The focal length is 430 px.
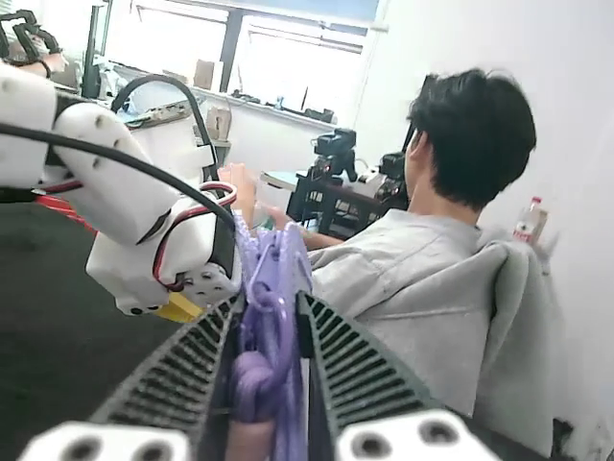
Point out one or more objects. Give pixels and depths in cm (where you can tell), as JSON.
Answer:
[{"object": "wide window", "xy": [288, 53]}, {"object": "ledge", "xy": [264, 109], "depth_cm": 322.0}, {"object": "dark desk", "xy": [309, 192]}]

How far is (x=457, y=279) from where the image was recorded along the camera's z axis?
522mm

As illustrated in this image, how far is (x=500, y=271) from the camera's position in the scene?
52.1cm

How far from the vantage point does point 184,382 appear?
0.094 metres

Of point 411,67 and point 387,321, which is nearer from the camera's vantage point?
point 387,321

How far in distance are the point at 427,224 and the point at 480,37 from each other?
6.628 feet

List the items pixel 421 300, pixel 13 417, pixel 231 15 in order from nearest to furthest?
1. pixel 13 417
2. pixel 421 300
3. pixel 231 15

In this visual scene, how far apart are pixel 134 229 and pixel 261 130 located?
3157mm

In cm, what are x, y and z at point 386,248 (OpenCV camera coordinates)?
(11.0, 2.9, 57.2)

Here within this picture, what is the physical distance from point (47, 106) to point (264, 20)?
3.336 meters

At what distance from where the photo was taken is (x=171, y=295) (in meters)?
0.223

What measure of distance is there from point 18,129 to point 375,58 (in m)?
2.797

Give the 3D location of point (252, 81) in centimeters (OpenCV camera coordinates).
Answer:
(-37.2, -109.2, 327.3)

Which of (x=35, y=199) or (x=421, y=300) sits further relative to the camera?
(x=35, y=199)

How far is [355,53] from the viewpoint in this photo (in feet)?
9.498

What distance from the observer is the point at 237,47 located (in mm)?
3262

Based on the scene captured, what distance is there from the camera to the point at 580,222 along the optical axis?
155.7 cm

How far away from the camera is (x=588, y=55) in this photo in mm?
1851
